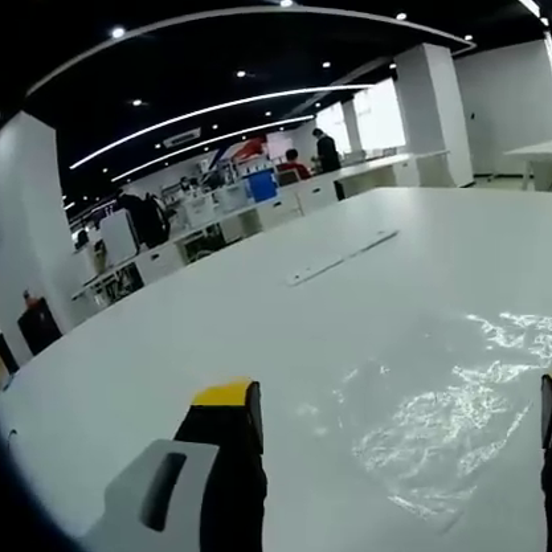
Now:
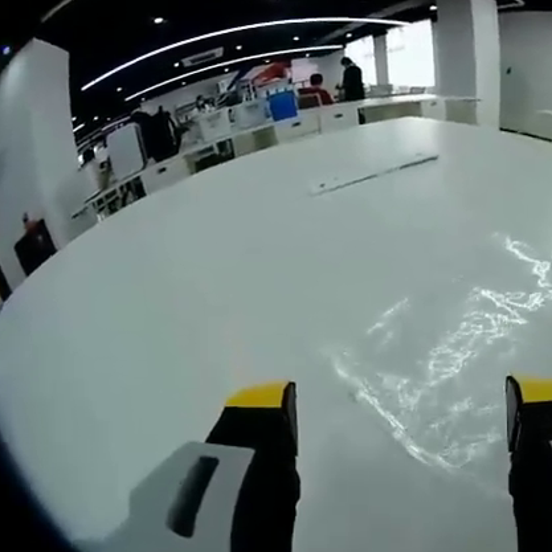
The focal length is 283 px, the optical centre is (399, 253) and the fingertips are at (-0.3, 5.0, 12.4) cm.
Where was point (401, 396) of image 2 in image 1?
[378, 449]
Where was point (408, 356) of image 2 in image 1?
[383, 413]
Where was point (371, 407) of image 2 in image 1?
[351, 460]
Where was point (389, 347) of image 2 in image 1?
[365, 405]
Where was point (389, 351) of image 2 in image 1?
[365, 409]
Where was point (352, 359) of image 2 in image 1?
[331, 418]
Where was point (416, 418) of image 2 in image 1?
[395, 469]
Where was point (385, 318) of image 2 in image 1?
[358, 380]
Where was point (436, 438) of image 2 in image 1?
[415, 485]
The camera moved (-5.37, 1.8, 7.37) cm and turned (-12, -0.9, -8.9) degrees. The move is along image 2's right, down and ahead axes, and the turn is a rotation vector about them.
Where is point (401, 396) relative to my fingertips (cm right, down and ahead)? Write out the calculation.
Same point in image 1: (378, 449)
Lens distortion: too large to triangulate
Estimated depth ≈ 15.6 cm
Right of the camera ≈ 0.1 cm
Down from the camera ≈ 8.7 cm
Offset = (right, down, depth) - fingertips = (0.1, 8.7, 15.6) - (-0.3, 5.0, 12.4) = (0.4, 3.7, 3.2) cm
If I closed now, would that point be between the fingertips? no
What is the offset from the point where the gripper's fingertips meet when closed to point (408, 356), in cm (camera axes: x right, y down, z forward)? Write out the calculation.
Same point in image 1: (383, 413)
Lens distortion: too large to triangulate
Estimated depth ≈ 18.1 cm
Right of the camera ≈ 0.6 cm
Down from the camera ≈ 7.0 cm
Offset = (right, down, depth) - fingertips = (0.6, 7.0, 18.1) - (-0.3, 5.0, 12.4) = (0.9, 2.0, 5.7) cm
If I closed now, would that point be between the fingertips? no
